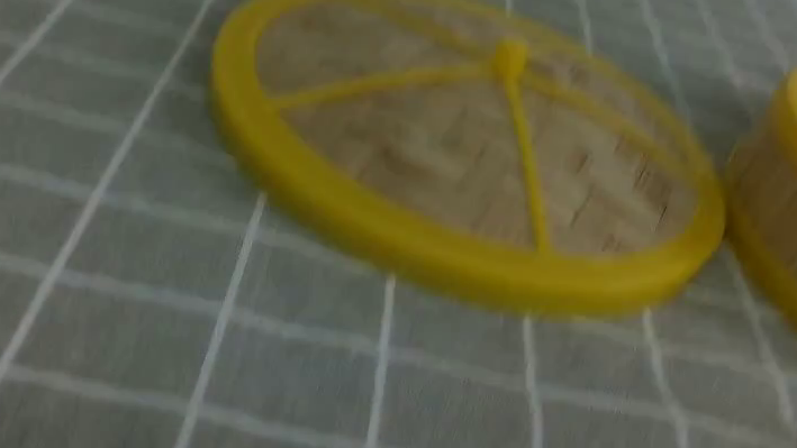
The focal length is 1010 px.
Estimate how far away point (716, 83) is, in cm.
58.6
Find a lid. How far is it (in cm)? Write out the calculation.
Position in the image: (470, 149)
Opposite edges: (214, 54), (717, 242)
Size in the image = √((717 - 214)² + (242 - 54)²) = 537 px
Actual size ≈ 20.1 cm
Distance from the camera = focal length · actual size / size in the image = 1010 · 20.1 / 537 = 37.8 cm
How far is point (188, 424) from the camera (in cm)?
24.7
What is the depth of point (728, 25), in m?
0.686
